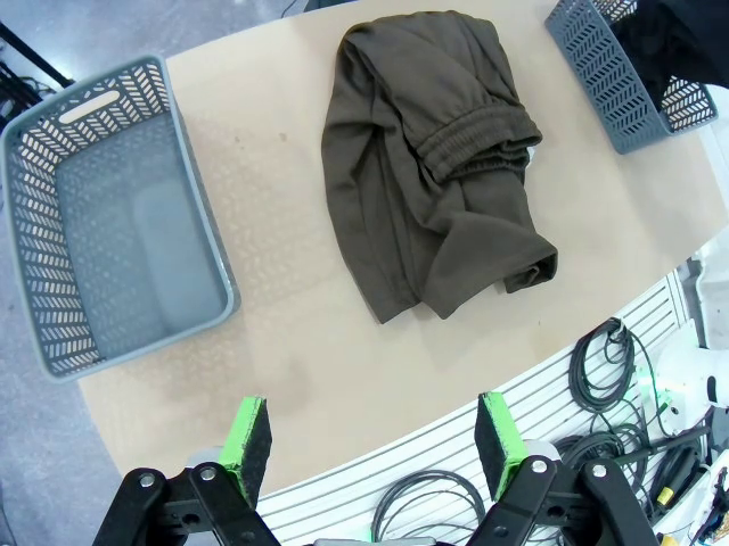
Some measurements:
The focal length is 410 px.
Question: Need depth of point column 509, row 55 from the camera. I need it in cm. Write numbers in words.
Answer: fifty-six centimetres

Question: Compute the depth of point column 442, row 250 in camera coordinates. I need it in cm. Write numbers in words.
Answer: forty-three centimetres

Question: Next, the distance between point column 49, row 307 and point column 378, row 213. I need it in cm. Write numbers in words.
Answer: forty centimetres

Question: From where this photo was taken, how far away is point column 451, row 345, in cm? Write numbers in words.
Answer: fifty-one centimetres

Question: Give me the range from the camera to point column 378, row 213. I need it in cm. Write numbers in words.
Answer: forty-nine centimetres

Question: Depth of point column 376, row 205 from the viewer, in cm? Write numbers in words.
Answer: forty-nine centimetres

